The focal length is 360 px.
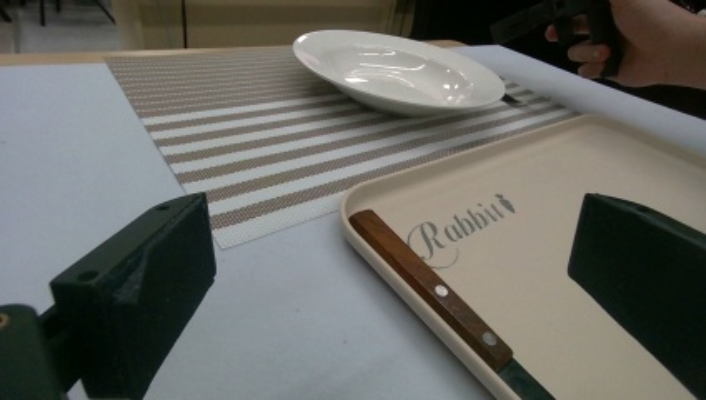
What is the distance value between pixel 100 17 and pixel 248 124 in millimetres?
3288

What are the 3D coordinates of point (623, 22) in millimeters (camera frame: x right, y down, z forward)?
(266, -175, 353)

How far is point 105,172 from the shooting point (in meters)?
0.21

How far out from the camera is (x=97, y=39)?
7.608 ft

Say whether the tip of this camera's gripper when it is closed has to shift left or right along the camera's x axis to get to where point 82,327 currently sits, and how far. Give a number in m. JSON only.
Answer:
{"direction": "left", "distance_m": 0.051}

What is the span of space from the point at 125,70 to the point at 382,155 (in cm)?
25.2

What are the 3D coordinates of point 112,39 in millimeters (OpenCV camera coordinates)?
(-1581, -1059, 2356)

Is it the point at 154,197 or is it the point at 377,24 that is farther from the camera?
the point at 377,24

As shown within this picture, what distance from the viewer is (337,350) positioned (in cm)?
14.7

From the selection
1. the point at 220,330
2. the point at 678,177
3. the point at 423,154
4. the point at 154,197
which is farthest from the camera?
the point at 678,177

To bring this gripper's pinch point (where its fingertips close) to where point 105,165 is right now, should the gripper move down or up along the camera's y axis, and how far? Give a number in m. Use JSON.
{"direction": "up", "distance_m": 0.023}

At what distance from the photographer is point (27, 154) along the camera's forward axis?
0.700ft

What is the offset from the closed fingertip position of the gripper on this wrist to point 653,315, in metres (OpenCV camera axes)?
(0.054, 0.022, -0.036)

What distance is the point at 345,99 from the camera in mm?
356

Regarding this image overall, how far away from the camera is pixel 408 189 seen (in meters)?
0.24

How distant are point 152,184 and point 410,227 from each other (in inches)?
6.02

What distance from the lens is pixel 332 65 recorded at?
37.3cm

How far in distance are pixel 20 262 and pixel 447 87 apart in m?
0.38

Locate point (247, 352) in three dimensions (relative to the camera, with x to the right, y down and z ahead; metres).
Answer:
(-0.041, 0.059, 0.140)

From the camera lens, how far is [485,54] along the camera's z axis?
62.0 cm

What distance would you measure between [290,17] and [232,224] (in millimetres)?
1643

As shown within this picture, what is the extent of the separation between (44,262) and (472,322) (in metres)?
0.19

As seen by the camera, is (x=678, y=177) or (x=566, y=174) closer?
(x=566, y=174)

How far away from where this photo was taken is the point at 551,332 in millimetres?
169

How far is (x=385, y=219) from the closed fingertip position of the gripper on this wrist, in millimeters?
105

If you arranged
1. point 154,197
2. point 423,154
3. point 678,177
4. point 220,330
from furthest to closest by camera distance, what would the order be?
point 678,177 > point 423,154 > point 154,197 > point 220,330

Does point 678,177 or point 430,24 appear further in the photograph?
point 430,24
